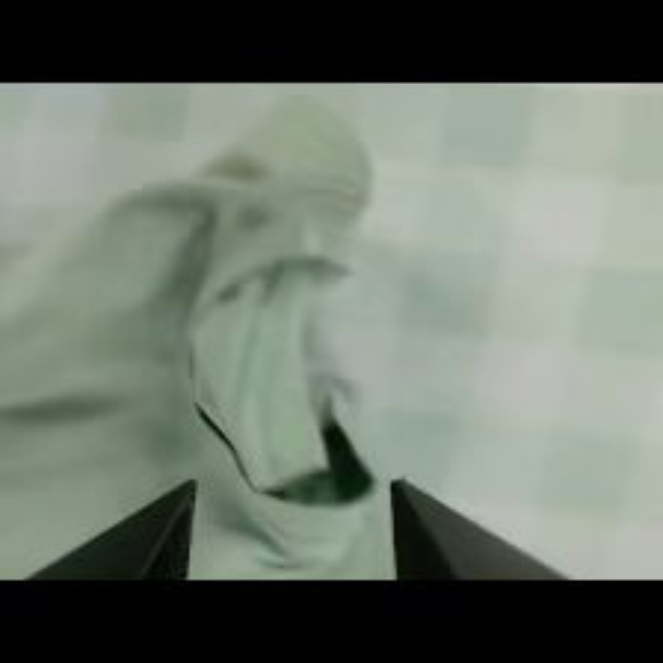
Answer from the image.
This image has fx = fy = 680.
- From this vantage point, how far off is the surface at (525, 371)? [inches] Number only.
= 12.7
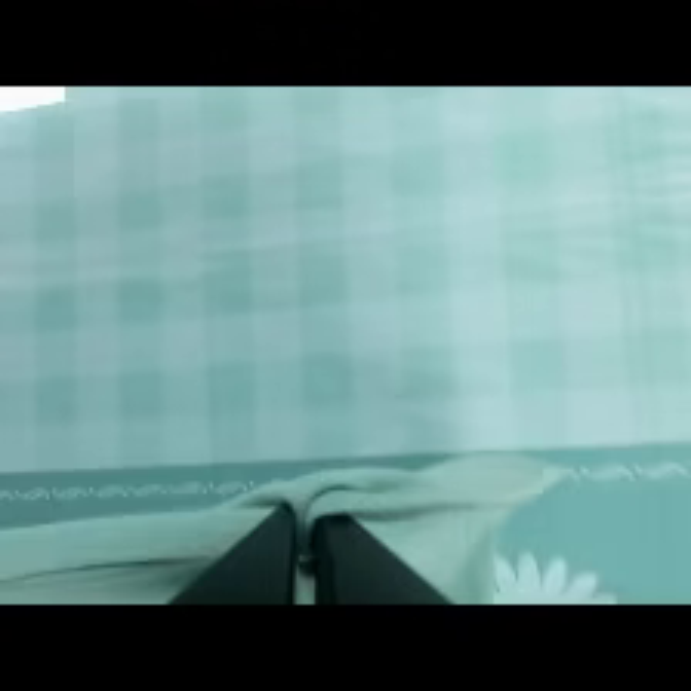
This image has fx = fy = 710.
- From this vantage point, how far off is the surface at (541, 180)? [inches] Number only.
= 21.8
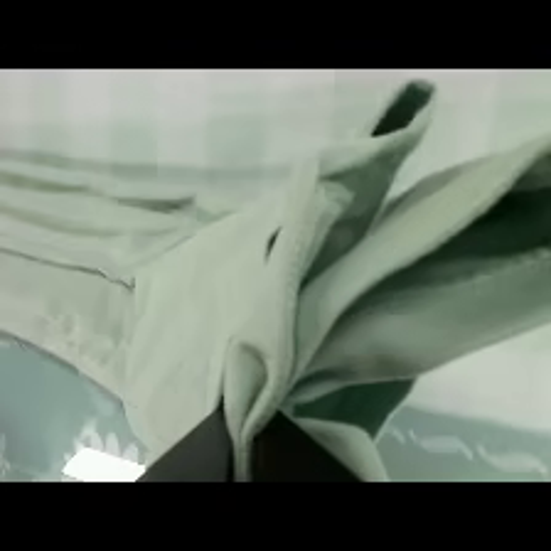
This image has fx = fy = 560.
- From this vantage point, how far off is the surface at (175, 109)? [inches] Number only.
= 14.2
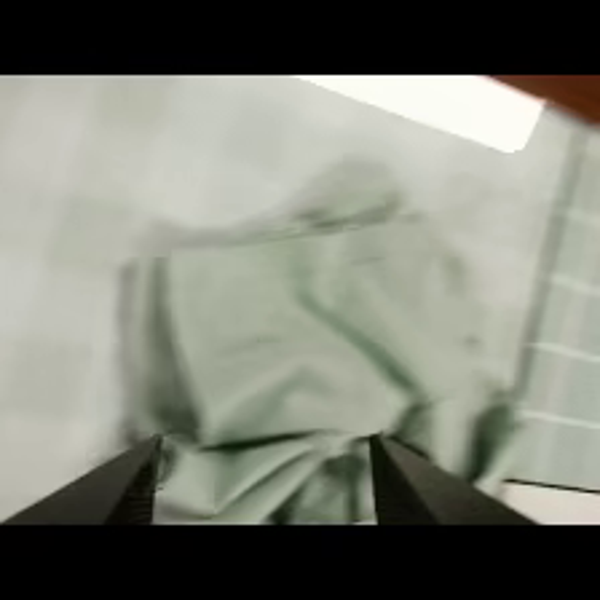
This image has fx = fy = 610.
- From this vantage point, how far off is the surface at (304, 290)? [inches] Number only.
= 16.2
